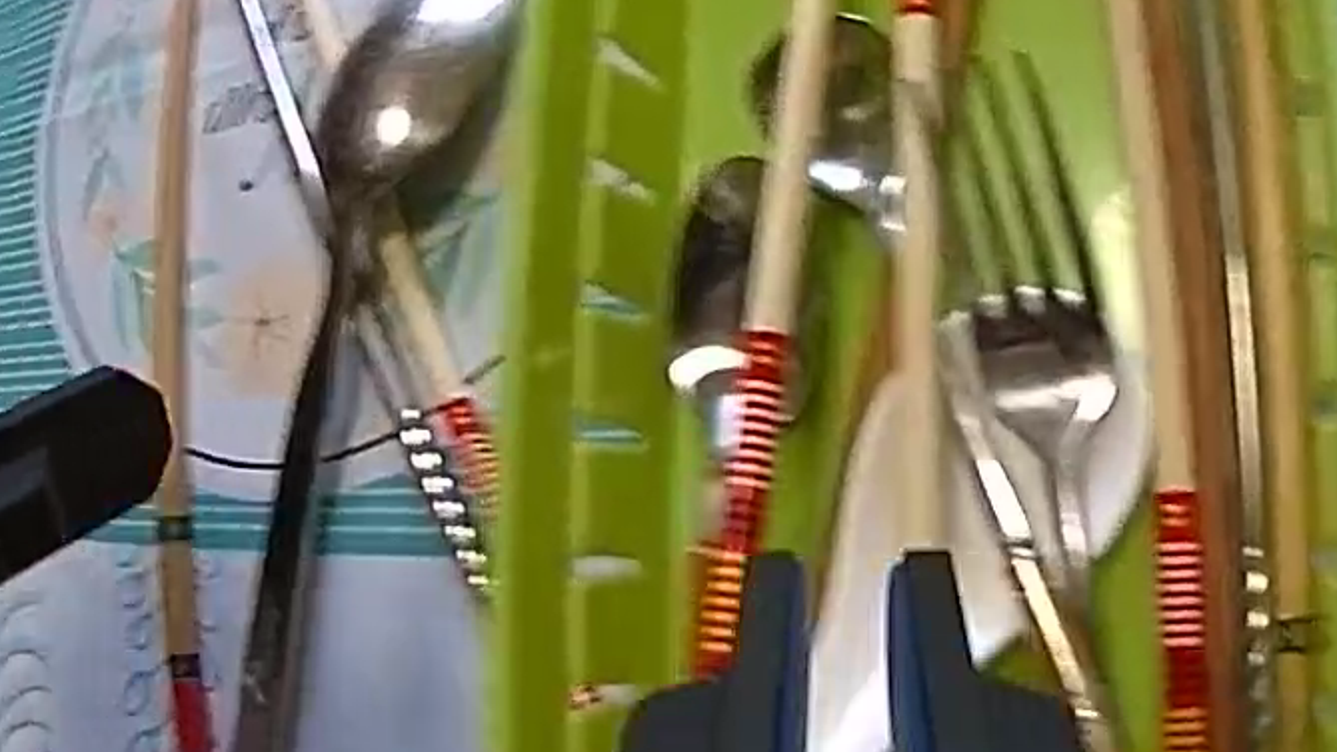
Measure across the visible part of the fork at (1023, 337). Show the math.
Physical span ≈ 2.1 cm
Edge pixels: (971, 349), (1104, 320)
Span in pixels = sqrt((1104 - 971)^2 + (349 - 320)^2) = 136 px
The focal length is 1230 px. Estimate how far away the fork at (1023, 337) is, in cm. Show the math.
Distance = focal length * physical span / span in pixels = 1230 * 2.1 / 136 = 19.0 cm
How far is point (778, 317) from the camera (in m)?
0.179
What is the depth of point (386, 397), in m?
0.231
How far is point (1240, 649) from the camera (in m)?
0.167
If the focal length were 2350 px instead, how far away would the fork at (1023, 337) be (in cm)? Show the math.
Distance = focal length * physical span / span in pixels = 2350 * 2.1 / 136 = 36.3 cm
